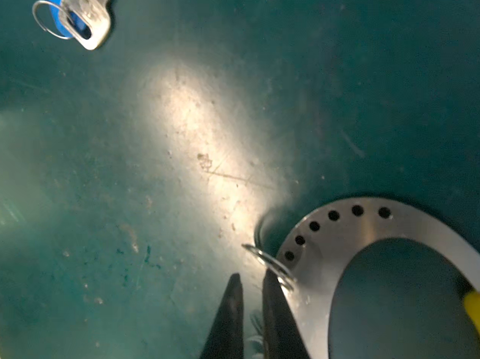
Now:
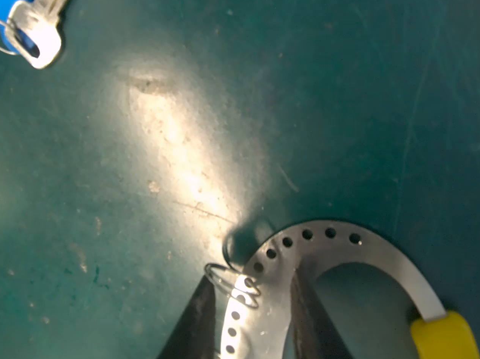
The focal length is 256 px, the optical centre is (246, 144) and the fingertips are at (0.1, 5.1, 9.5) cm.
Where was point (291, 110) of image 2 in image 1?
[354, 67]
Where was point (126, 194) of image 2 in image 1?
[176, 171]
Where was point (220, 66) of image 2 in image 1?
[274, 28]
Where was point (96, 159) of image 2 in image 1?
[146, 137]
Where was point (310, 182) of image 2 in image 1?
[379, 146]
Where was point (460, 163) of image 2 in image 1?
out of view
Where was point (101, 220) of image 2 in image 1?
[152, 198]
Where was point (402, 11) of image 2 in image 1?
out of view
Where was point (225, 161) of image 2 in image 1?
[280, 129]
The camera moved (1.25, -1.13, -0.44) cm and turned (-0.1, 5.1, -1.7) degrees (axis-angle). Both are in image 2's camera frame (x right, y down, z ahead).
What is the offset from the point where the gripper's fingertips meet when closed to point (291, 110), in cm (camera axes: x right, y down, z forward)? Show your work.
In image 1: (354, 67)
Lens distortion: small
Corrected for the turn = (354, 67) rotated by (0.1, -5.1, 1.7) degrees = (330, 72)
Disparity in x = 330 - 291 = 39 px
Pixels from centre = 330 - 246 = 84 px
Depth = (focal length * move right - pixels from centre * move ahead) / disparity = (256 * 1.25 - 84 * (-0.44)) / 39 = (320 - (-36.96)) / 39 = 356.96 / 39 = 9.2 cm
Right of the camera = (x - centre x) * depth / focal length = (291 - 246) * 9.2 / 256 = 1.6 cm
Down from the camera = (y - centre y) * depth / focal length = (110 - 144) * 9.2 / 256 = -1.2 cm
From the fingertips = (right, down, depth) - fingertips = (1.6, -1.2, 9.2) - (0.1, 5.1, 9.5) = (1.5, -6.3, -0.3) cm
Between the fingers? no
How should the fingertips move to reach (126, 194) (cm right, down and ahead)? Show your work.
In image 1: (176, 171)
Lens distortion: small
Corrected for the turn = (176, 171) rotated by (0.1, -5.1, 1.7) degrees = (150, 169)
Disparity in y = 169 - 194 = -25 px
Pixels from centre = 169 - 144 = 25 px
Depth = (focal length * move down - pixels from centre * move ahead) / disparity = (256 * (-1.13) - 25 * (-0.44)) / (-25) = (-289.28 - (-11)) / (-25) = -278.28 / (-25) = 11.1 cm
Right of the camera = (x - centre x) * depth / focal length = (126 - 246) * 11.1 / 256 = -5.2 cm
Down from the camera = (y - centre y) * depth / focal length = (194 - 144) * 11.1 / 256 = 2.2 cm
From the fingertips = (right, down, depth) - fingertips = (-5.2, 2.2, 11.1) - (0.1, 5.1, 9.5) = (-5.3, -2.9, 1.6) cm
Between the fingers? no
